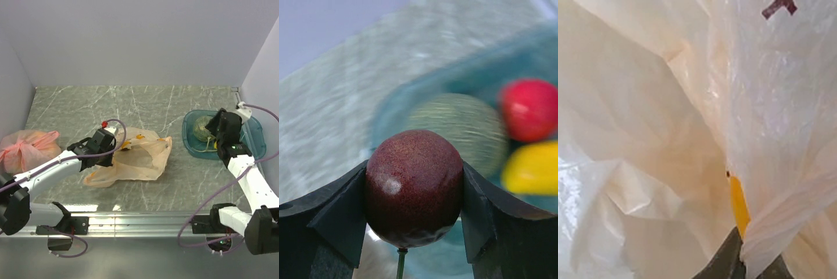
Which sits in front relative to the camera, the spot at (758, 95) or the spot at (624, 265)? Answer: The spot at (758, 95)
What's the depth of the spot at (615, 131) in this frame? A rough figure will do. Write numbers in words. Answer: Twenty-one centimetres
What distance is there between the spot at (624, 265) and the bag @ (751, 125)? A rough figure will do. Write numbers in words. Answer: Eleven centimetres
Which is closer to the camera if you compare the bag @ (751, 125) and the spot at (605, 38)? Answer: The bag @ (751, 125)
